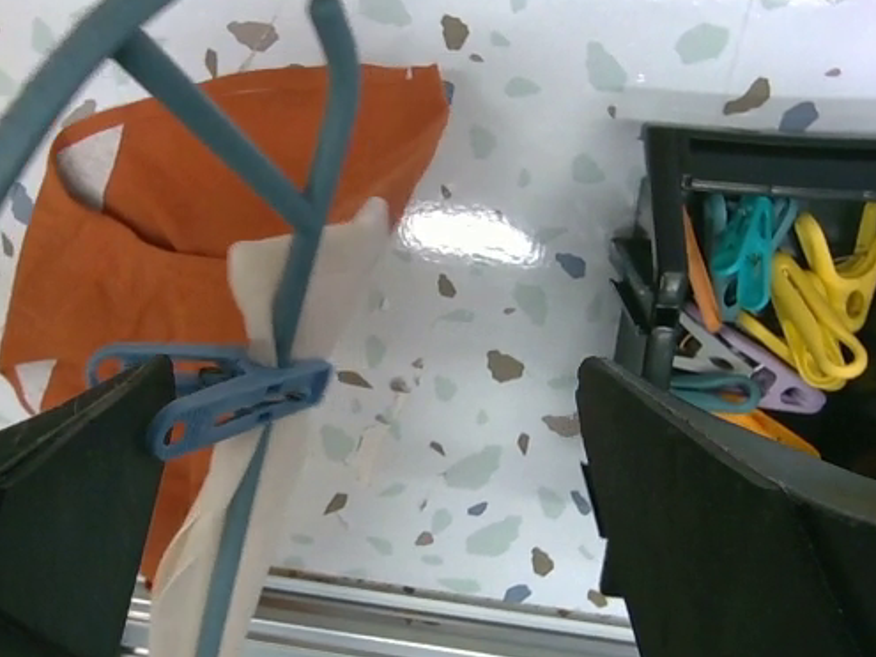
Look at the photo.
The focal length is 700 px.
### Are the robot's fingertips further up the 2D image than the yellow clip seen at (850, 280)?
No

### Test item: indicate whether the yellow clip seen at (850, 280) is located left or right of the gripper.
Right

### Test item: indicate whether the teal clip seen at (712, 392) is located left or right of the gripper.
Right

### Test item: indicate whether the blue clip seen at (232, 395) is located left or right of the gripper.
Left

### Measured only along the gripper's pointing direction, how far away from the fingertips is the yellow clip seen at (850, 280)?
0.10 m

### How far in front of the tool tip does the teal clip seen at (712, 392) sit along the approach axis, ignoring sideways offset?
0.08 m

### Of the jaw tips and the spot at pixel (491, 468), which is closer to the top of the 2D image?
The jaw tips

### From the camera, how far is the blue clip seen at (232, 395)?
0.15 m

